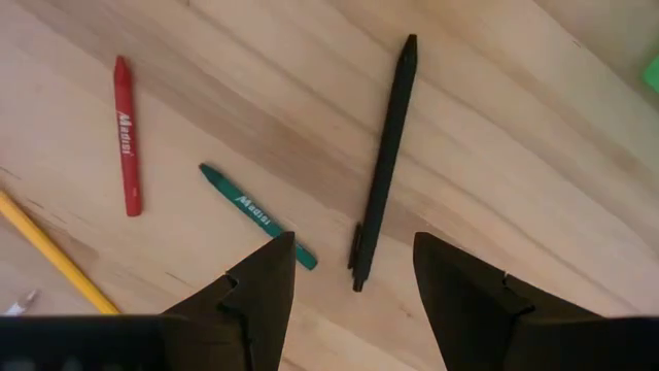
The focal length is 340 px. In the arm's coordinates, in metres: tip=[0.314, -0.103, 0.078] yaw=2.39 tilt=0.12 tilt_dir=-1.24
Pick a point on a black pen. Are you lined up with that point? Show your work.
Black pen: pixel (386, 155)
Spot straight below the gripper: (361, 177)
Error right in the image ≈ 0.013 m
Error up in the image ≈ 0.014 m
Image right, in the arm's axes = (cos(yaw), sin(yaw)) = (cos(2.39), sin(2.39)) = (-0.731, 0.683)
Image up, in the arm's axes = (-sin(yaw), cos(yaw)) = (-0.683, -0.731)
Move = error right · image right + error up · image up = 0.013 · (-0.731, 0.683) + 0.014 · (-0.683, -0.731) = (-0.019, -0.001) m
Target = tip + move = (0.314, -0.103) + (-0.019, -0.001) = (0.295, -0.104) m
Length of the move = √((-0.019)² + (-0.001)²) = 0.019 m
Lined up (within 0.02 m)? 0.019 < 0.02, so yes
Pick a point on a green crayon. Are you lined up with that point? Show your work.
Green crayon: pixel (258, 215)
Spot straight below the gripper: (361, 177)
Error right in the image ≈ -0.059 m
Error up in the image ≈ -0.023 m
Image right, in the arm's axes = (cos(yaw), sin(yaw)) = (cos(2.39), sin(2.39)) = (-0.731, 0.683)
Image up, in the arm's axes = (-sin(yaw), cos(yaw)) = (-0.683, -0.731)
Move = error right · image right + error up · image up = -0.059 · (-0.731, 0.683) + (-0.023) · (-0.683, -0.731) = (0.059, -0.023) m
Target = tip + move = (0.314, -0.103) + (0.059, -0.023) = (0.373, -0.126) m
Length of the move = √(0.059² + (-0.023)²) = 0.063 m
Lined up (within 0.02 m)? 0.063 ≥ 0.02, so no
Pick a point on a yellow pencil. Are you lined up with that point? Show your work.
Yellow pencil: pixel (51, 253)
Spot straight below the gripper: (361, 177)
Error right in the image ≈ -0.194 m
Error up in the image ≈ -0.054 m
Image right, in the arm's axes = (cos(yaw), sin(yaw)) = (cos(2.39), sin(2.39)) = (-0.731, 0.683)
Image up, in the arm's axes = (-sin(yaw), cos(yaw)) = (-0.683, -0.731)
Move = error right · image right + error up · image up = -0.194 · (-0.731, 0.683) + (-0.054) · (-0.683, -0.731) = (0.179, -0.093) m
Target = tip + move = (0.314, -0.103) + (0.179, -0.093) = (0.493, -0.196) m
Length of the move = √(0.179² + (-0.093)²) = 0.202 m
Lined up (within 0.02 m)? 0.202 ≥ 0.02, so no
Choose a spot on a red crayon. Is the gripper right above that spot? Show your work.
Red crayon: pixel (127, 135)
Spot straight below the gripper: (361, 177)
Error right in the image ≈ -0.131 m
Error up in the image ≈ 0.023 m
Image right, in the arm's axes = (cos(yaw), sin(yaw)) = (cos(2.39), sin(2.39)) = (-0.731, 0.683)
Image up, in the arm's axes = (-sin(yaw), cos(yaw)) = (-0.683, -0.731)
Move = error right · image right + error up · image up = -0.131 · (-0.731, 0.683) + 0.023 · (-0.683, -0.731) = (0.080, -0.106) m
Target = tip + move = (0.314, -0.103) + (0.080, -0.106) = (0.394, -0.209) m
Length of the move = √(0.080² + (-0.106)²) = 0.133 m
Lined up (within 0.02 m)? 0.133 ≥ 0.02, so no
